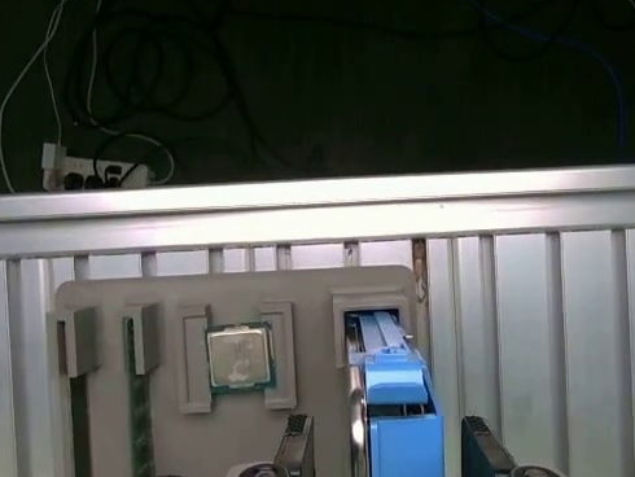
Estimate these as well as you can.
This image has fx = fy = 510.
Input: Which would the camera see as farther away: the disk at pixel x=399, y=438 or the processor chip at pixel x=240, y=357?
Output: the processor chip
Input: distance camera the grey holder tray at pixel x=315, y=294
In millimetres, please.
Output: approximately 294 millimeters
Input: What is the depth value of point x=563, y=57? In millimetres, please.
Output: approximately 1102 millimeters
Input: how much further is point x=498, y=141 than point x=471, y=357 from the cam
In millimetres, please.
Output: approximately 814 millimeters
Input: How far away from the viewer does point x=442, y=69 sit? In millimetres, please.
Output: approximately 1116 millimeters
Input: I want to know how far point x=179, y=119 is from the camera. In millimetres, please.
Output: approximately 1151 millimeters
